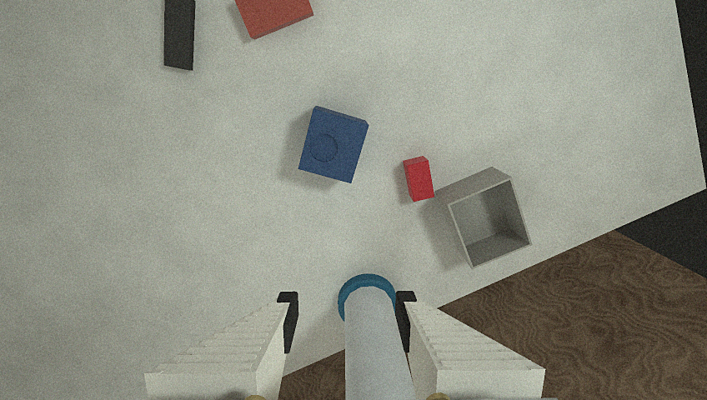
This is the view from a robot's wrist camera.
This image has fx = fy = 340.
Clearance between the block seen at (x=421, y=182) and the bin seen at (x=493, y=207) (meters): 0.008 m
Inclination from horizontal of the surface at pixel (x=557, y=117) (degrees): 0 deg
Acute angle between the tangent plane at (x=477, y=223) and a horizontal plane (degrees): 0 deg
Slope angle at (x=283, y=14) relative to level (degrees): 0 deg
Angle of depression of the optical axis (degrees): 71 deg
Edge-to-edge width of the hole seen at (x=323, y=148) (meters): 0.033 m
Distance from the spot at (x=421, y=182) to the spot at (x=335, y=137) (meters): 0.129 m
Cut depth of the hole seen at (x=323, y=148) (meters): 0.004 m
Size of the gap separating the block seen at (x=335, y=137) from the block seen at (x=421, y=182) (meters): 0.064 m
